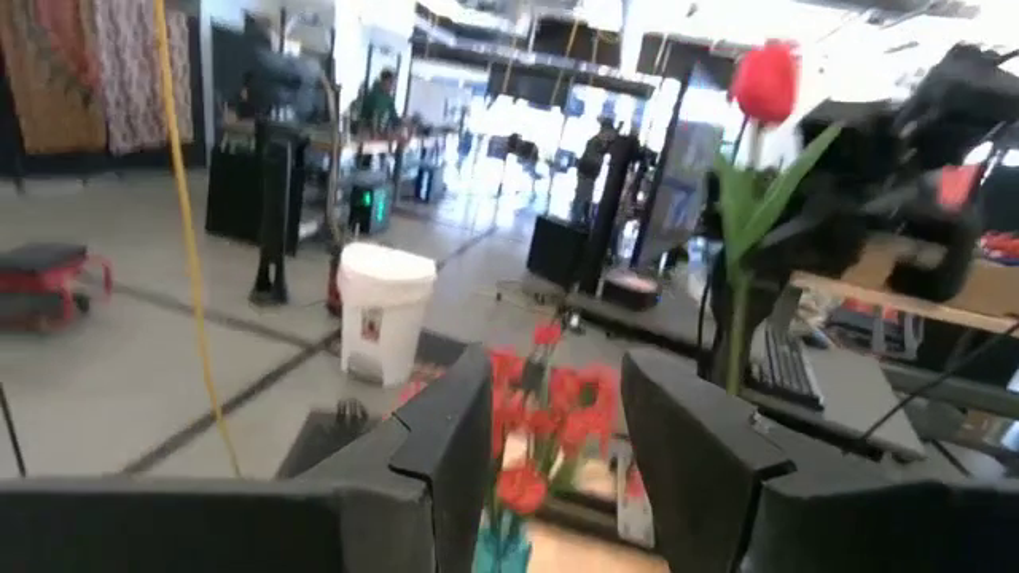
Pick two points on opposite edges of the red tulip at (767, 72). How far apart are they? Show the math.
Physical size ~ 4.3 cm
Opposite edges: (756, 119), (775, 42)
Size in pixels = sqrt((775 - 756)**2 + (119 - 42)**2) = 79 px
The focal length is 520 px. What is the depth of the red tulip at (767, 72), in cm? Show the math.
Depth = focal length * physical size / size in pixels = 520 * 4.3 / 79 = 28.3 cm
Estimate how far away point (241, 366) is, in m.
2.566
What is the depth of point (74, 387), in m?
2.166
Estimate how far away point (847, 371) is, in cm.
134.7
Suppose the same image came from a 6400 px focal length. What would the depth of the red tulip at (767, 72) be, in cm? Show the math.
Depth = focal length * physical size / size in pixels = 6400 * 4.3 / 79 = 348.4 cm
